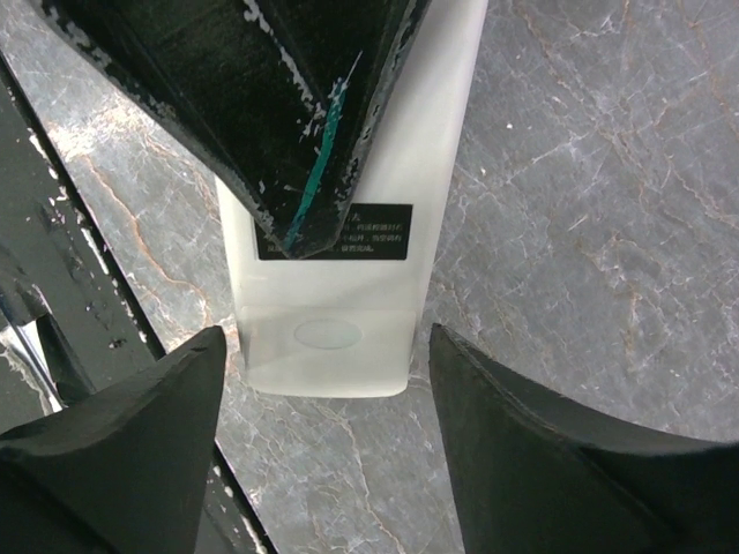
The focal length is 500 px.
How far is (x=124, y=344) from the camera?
10.37 inches

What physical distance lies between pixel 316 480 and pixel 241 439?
5.2 centimetres

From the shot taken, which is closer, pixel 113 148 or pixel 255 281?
pixel 255 281

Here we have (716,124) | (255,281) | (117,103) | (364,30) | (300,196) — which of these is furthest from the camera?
(716,124)

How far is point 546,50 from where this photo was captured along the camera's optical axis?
0.259 metres

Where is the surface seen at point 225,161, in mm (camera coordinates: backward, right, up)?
(-94, -28, 22)

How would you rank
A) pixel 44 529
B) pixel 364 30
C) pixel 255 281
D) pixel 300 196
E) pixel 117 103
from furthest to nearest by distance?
pixel 117 103 > pixel 255 281 > pixel 300 196 > pixel 364 30 > pixel 44 529

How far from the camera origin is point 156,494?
87mm

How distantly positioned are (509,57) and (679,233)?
5.41 inches

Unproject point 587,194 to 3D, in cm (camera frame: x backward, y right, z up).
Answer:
(-27.8, 11.7, 4.5)

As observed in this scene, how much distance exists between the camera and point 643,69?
26.7 centimetres

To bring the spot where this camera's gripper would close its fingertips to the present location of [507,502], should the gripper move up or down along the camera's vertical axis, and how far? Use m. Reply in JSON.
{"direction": "down", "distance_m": 0.020}

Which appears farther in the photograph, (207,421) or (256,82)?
(207,421)

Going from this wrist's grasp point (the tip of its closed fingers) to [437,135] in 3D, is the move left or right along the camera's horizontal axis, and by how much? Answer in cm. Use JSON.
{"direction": "right", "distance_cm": 2.7}

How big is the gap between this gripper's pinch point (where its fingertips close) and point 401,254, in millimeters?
41

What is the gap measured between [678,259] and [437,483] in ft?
0.623

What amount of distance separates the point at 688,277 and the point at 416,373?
16.4 cm

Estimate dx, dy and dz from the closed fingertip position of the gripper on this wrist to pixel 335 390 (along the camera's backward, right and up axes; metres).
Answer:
(-0.001, 0.003, -0.017)

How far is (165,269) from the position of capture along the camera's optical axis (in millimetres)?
259

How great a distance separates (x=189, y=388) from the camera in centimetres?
10.8

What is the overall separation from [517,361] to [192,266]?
191mm

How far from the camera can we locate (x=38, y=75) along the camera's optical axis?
0.231m

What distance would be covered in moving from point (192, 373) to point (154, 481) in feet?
0.090

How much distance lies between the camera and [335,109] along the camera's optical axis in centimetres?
9.0

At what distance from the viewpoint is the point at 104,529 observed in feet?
0.219

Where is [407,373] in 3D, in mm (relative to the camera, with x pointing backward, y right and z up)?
(-152, 11, -29)

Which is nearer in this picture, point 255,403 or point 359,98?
point 359,98
